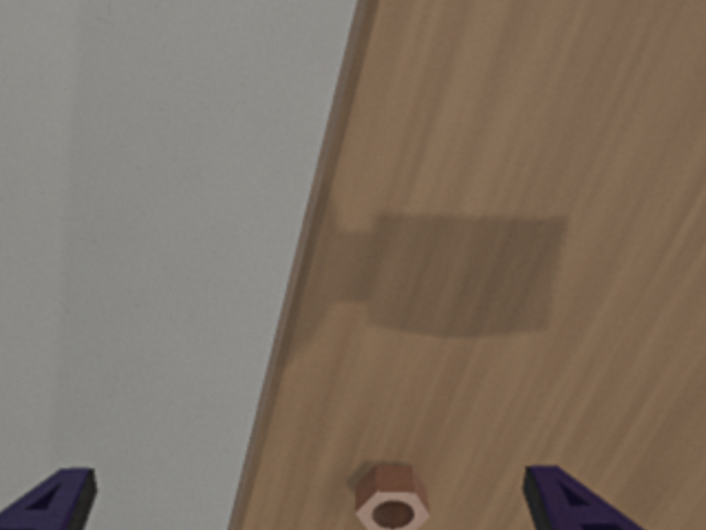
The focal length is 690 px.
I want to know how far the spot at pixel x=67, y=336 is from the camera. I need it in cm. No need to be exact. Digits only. 124
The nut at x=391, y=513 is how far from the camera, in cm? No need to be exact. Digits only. 19
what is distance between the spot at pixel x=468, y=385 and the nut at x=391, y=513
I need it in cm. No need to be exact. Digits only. 4
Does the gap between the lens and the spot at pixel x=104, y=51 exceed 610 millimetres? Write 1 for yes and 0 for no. 1
